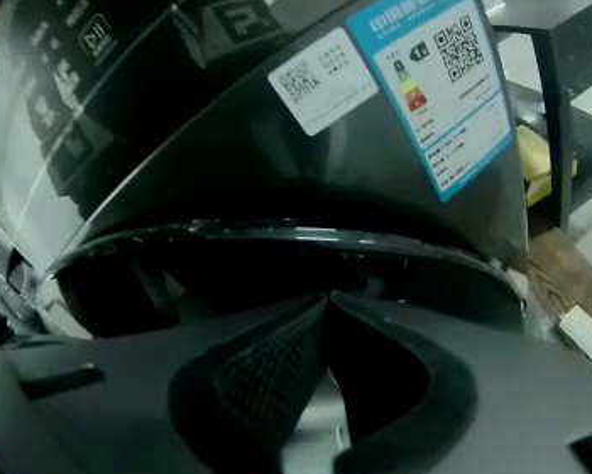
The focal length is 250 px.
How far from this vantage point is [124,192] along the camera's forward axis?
0.424ft

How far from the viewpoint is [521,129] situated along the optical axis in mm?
578

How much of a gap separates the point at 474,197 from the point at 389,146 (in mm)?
74

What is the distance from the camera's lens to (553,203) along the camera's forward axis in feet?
1.517

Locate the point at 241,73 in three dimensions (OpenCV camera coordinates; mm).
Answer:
(-25, -66, 91)

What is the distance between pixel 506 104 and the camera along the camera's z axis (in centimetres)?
10.1

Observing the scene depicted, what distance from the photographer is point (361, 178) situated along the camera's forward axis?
122 millimetres

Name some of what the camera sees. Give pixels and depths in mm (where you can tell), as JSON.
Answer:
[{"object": "black table", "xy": [582, 14]}, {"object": "blue energy label", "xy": [423, 82], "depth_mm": 92}]

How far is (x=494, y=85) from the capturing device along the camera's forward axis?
0.094m

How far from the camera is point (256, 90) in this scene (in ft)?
0.312

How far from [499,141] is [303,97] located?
12.1 cm

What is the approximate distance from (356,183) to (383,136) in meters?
0.028

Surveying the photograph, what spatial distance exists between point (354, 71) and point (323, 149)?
38 mm

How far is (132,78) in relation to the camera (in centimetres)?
9.1

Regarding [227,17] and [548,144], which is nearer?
[227,17]

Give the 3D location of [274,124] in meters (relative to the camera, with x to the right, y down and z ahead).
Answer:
(-0.010, -0.049, 0.105)

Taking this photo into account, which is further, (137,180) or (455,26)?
(137,180)

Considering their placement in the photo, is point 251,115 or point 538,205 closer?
point 251,115
